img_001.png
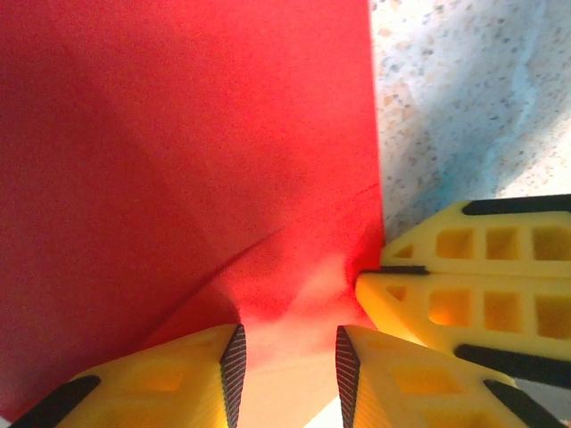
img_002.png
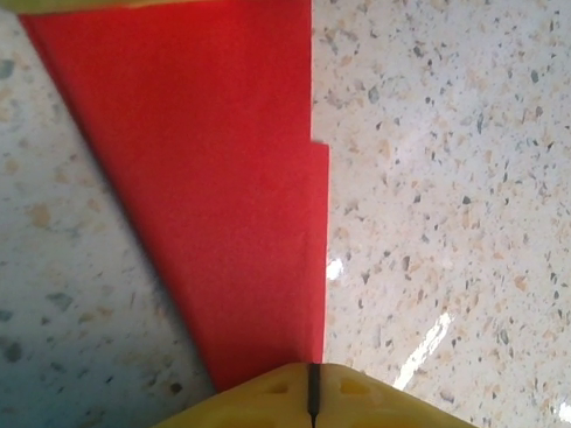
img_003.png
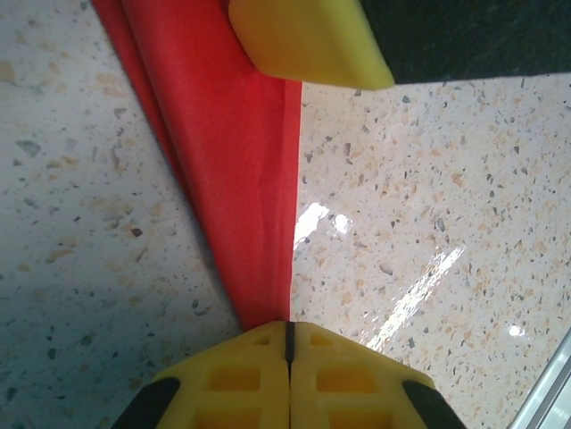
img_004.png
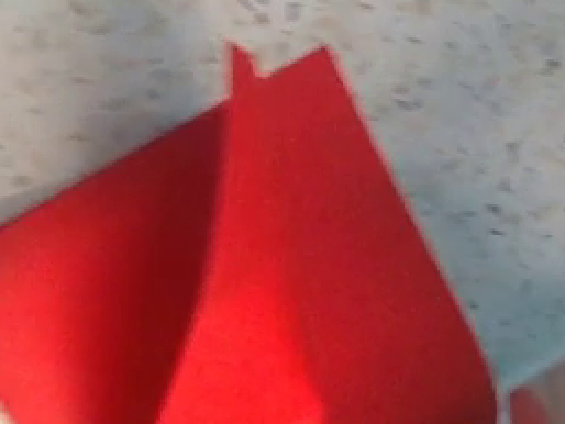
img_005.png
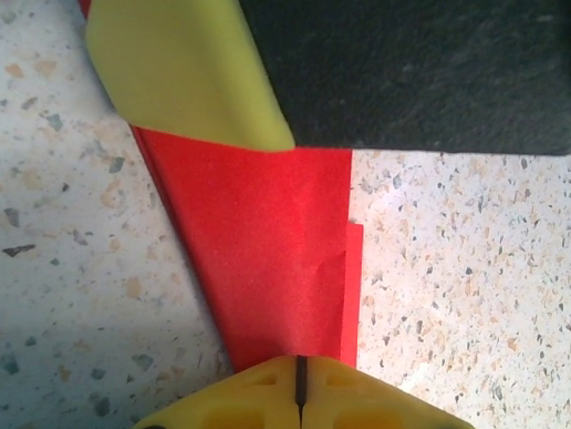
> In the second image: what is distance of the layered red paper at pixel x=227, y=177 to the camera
8.2 centimeters
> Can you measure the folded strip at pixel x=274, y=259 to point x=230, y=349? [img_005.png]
2.0 centimeters
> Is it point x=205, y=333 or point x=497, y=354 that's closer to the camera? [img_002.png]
Point x=205, y=333
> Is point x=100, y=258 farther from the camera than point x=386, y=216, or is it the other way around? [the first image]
Point x=386, y=216
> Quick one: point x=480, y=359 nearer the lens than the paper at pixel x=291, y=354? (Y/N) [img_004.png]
N
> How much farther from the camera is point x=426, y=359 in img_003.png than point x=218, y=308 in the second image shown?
4.0 centimeters
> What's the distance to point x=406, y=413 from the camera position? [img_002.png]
6.8 centimeters
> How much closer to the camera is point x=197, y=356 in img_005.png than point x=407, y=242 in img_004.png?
11.3 centimeters
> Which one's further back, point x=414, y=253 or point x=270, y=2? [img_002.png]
Point x=414, y=253
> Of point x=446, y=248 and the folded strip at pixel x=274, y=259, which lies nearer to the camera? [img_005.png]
The folded strip at pixel x=274, y=259
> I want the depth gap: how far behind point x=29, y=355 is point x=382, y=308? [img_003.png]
4.0 centimeters
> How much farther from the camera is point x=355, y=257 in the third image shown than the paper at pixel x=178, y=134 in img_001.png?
4.0 centimeters
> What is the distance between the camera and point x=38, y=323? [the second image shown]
7.3 centimeters
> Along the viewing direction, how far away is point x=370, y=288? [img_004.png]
19.1 centimeters
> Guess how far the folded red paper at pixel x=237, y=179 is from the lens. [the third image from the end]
8.3 centimeters
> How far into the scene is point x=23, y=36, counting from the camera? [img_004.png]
15.9 centimeters
